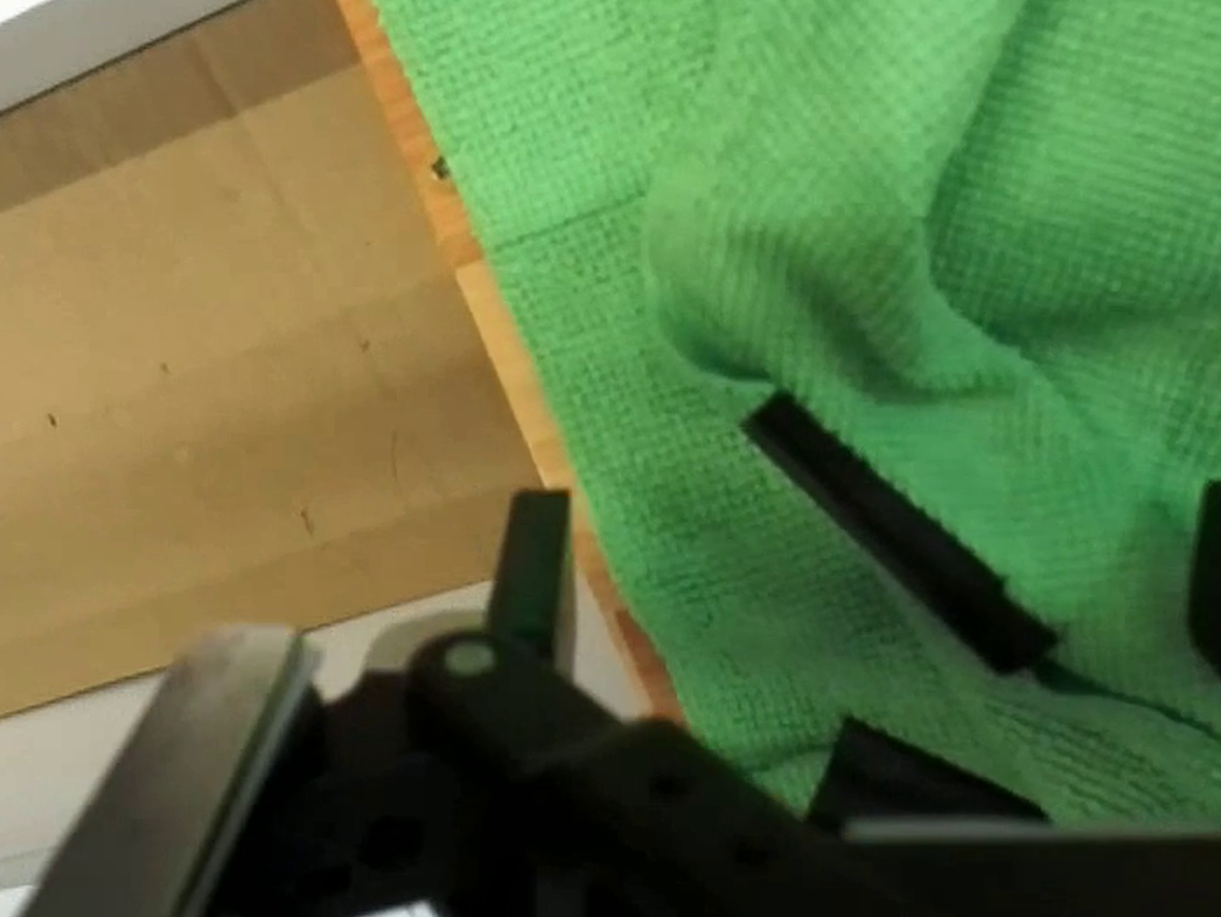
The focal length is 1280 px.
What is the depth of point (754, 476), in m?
0.183
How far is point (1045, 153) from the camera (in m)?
0.160
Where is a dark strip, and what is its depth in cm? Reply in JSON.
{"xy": [898, 529], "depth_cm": 15.8}
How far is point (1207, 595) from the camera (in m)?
0.155
